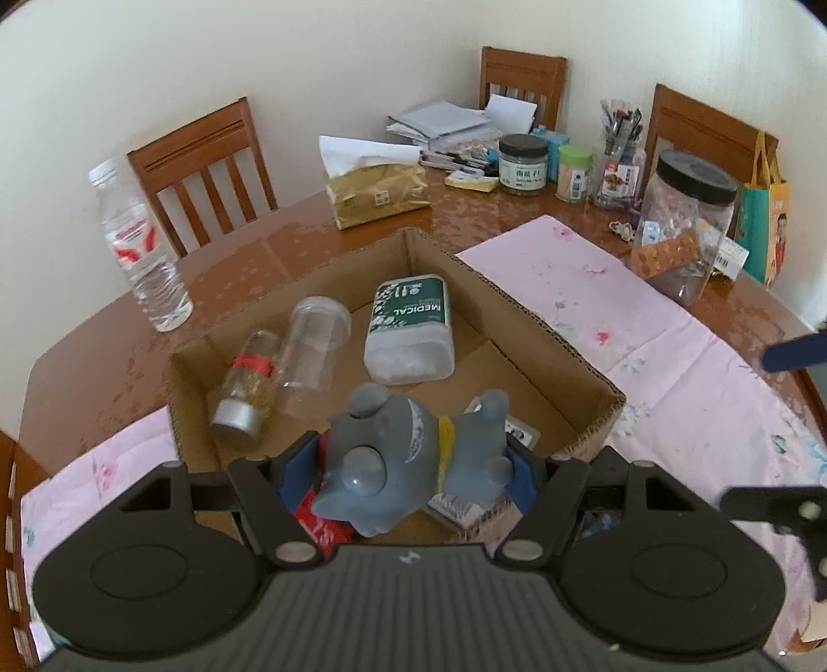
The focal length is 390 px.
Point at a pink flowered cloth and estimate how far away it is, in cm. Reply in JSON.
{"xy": [699, 414], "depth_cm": 25.6}
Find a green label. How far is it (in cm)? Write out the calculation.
Position in the image: (403, 302)
Opposite edges: (373, 308), (443, 299)
Size in pixels = √((443 − 373)² + (308 − 299)²) = 71 px
Real size ≈ 5.6 cm
Depth = focal length × real size / size in pixels = 390 × 5.6 / 71 = 30.8 cm
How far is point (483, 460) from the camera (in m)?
0.12
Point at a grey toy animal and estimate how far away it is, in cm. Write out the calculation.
Position in the image: (392, 456)
Opposite edges: (325, 457), (512, 467)
Size in pixels = √((512 − 325)² + (467 − 457)²) = 187 px
Real size ≈ 6.2 cm
Depth = focal length × real size / size in pixels = 390 × 6.2 / 187 = 12.9 cm
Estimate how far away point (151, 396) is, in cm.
34.3
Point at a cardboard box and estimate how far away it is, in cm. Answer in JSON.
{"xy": [506, 348], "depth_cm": 29.4}
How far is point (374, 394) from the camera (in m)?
0.14
